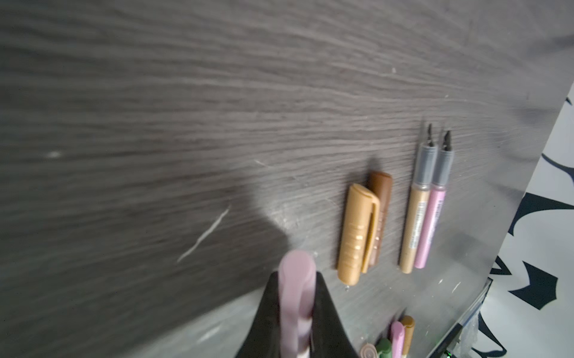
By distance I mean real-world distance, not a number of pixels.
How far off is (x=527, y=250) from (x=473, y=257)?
0.33 metres

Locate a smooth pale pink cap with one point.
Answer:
[293, 297]

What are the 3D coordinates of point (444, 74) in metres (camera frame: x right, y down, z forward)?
(0.098, -0.059, 0.130)

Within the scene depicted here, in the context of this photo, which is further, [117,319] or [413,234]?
[413,234]

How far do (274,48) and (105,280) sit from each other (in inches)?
3.43

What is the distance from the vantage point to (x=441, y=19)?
112mm

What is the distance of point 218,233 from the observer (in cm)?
7.7

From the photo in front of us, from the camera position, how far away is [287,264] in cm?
6.3

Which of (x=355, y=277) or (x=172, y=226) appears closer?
(x=172, y=226)

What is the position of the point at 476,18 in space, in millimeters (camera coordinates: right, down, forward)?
(121, -95, 133)

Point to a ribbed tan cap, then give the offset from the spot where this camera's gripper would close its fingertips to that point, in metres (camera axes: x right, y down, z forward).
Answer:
[357, 236], offset (0.035, -0.017, 0.016)

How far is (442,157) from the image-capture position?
154mm

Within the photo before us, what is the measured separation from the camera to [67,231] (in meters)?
0.05

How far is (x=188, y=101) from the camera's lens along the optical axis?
59 mm

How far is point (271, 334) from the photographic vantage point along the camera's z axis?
60mm

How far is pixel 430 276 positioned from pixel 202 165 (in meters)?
0.29

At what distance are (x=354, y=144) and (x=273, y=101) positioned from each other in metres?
0.05

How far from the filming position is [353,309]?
0.518 feet

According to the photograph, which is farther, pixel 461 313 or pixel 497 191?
pixel 461 313

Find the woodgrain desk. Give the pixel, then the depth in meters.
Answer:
(155, 124), 0.057 meters
